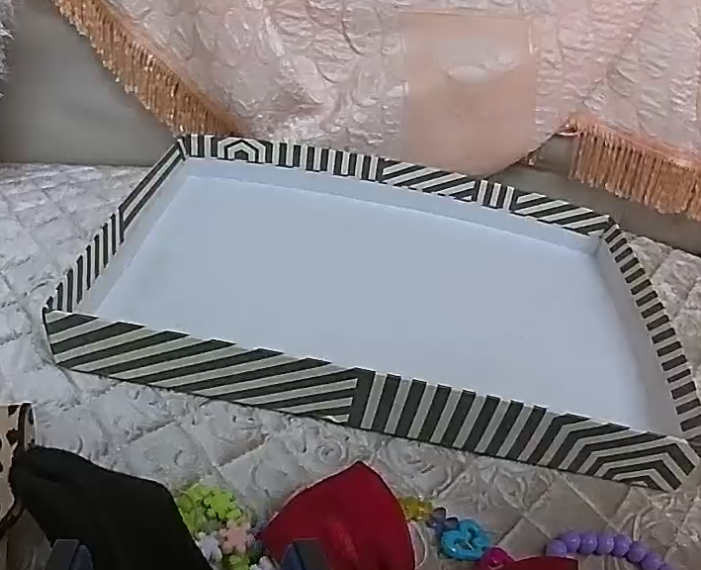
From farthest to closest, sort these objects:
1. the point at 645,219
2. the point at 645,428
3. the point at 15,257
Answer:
the point at 645,219 → the point at 15,257 → the point at 645,428

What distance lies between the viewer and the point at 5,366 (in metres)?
0.271

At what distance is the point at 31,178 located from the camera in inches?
18.29

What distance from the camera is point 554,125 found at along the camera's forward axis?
44.6cm

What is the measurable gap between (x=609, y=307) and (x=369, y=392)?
0.229m

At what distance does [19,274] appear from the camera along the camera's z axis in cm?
33.8

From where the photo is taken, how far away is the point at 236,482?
0.239 m

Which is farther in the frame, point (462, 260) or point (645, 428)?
point (462, 260)

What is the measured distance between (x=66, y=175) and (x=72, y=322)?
0.921ft

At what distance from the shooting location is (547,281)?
0.408m

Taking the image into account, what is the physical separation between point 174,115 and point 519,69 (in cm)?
28.0

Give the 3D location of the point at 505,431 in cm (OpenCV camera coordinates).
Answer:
(7.1, 6.2, 26.1)

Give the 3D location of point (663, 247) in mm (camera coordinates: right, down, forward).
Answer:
(292, -46, 510)

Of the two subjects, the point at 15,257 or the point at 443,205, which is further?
the point at 443,205

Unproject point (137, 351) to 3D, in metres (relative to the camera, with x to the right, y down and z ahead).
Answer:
(-0.095, 0.029, 0.260)

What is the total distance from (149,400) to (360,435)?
0.327ft

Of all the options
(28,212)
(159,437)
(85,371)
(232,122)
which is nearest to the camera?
(159,437)

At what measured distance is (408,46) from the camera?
17.46 inches

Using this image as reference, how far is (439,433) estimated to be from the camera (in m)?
0.267

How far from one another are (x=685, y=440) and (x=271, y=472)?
0.197 meters

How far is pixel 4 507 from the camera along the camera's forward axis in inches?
6.76

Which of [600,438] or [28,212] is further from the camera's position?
[28,212]

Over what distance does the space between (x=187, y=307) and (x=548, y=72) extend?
31.8cm
